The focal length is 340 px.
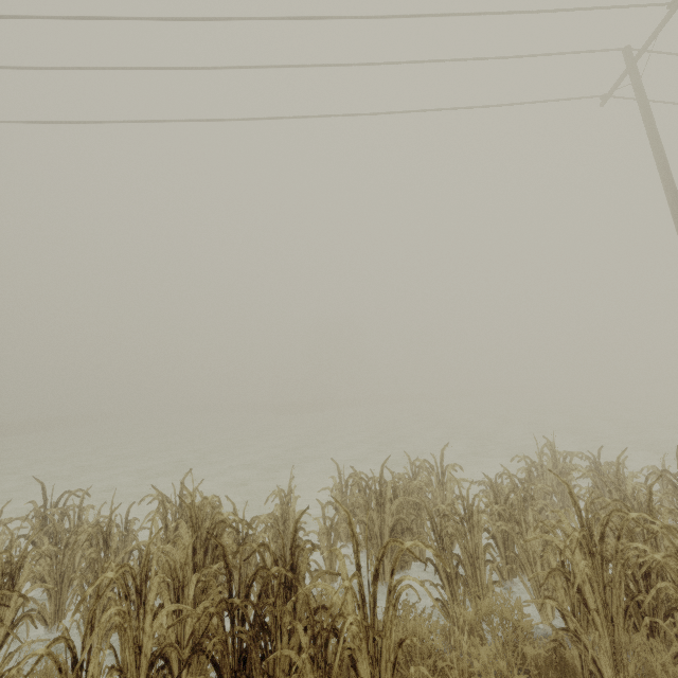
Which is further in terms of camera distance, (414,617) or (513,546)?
(513,546)

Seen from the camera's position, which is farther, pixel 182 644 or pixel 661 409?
pixel 661 409

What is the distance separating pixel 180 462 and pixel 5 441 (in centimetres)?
3276

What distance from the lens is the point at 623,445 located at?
15406mm

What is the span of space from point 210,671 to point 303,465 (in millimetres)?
14209

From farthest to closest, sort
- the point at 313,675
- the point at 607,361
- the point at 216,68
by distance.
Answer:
the point at 607,361 > the point at 216,68 > the point at 313,675

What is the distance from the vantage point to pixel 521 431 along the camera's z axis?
2248 cm

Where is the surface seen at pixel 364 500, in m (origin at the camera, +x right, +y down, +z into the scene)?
(0.44, 2.71, 5.69)

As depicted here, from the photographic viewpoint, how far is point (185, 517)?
16.9ft

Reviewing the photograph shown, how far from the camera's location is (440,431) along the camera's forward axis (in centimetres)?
2556

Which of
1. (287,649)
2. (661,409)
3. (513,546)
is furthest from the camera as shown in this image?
(661,409)

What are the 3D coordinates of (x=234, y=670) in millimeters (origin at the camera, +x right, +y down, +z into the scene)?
(-773, 2453, 2512)

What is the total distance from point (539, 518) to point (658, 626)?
1.77m

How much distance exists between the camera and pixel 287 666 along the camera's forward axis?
256 centimetres

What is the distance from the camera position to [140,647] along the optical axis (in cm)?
263

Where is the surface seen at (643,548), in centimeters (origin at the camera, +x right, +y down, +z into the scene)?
(256, 176, 285)

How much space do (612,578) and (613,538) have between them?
2.31 meters

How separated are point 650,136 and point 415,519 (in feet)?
38.9

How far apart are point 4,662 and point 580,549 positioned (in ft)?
18.0

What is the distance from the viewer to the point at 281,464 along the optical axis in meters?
17.2

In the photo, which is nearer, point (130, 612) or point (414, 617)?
point (130, 612)

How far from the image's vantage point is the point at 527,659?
342 cm
